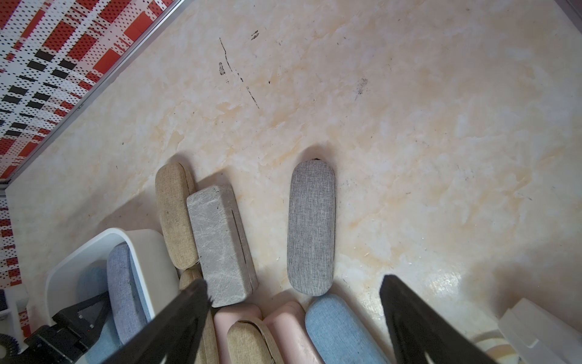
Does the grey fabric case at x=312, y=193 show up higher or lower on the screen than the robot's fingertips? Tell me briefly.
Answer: The grey fabric case at x=312, y=193 is higher in the picture.
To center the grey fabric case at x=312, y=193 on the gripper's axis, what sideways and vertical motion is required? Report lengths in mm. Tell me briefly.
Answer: You'd move 23mm right and 44mm down.
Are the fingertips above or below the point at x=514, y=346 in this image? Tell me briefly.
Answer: In the image, the fingertips are above the point at x=514, y=346.
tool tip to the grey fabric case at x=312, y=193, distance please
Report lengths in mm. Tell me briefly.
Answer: Approximately 171mm.
